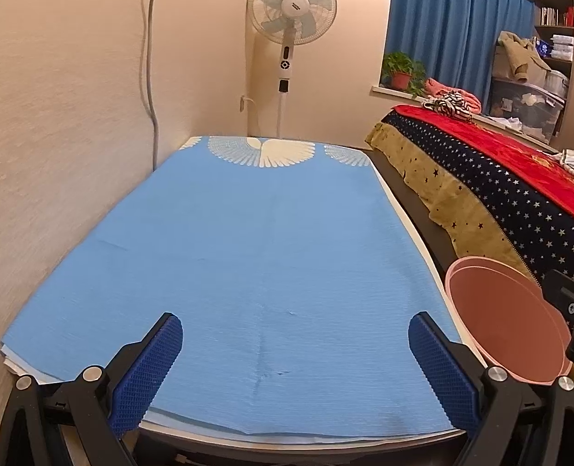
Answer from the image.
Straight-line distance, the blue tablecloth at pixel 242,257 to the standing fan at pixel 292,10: 128.1 centimeters.
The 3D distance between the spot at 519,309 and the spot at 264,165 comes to 57.9 centimeters.
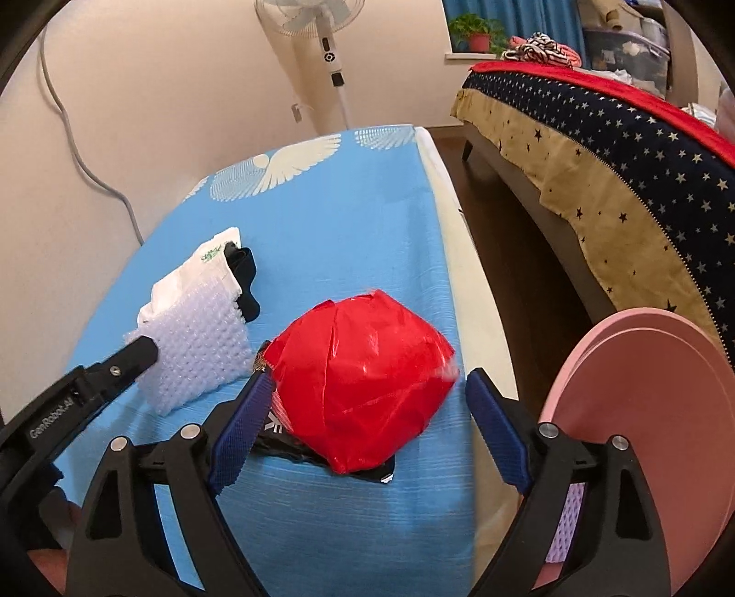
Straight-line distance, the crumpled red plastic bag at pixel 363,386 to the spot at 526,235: 82.6 centimeters.
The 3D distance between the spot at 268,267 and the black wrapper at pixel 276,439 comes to 15.0 centimeters.
